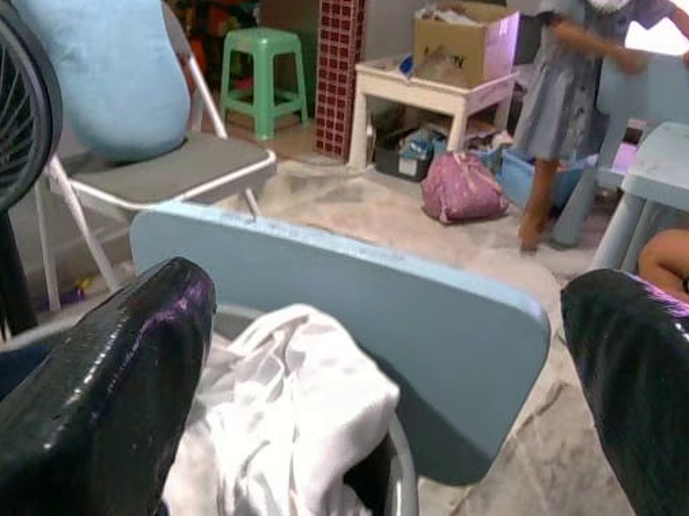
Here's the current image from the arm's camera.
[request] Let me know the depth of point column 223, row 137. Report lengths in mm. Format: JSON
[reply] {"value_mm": 1235}
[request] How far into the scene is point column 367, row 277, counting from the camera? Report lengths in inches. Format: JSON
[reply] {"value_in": 16.8}
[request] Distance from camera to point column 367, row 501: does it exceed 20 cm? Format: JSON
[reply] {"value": true}
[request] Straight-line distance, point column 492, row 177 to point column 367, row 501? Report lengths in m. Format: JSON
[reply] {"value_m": 1.549}
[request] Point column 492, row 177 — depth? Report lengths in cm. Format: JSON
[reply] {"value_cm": 174.6}
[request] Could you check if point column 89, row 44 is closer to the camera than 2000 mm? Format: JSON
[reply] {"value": true}
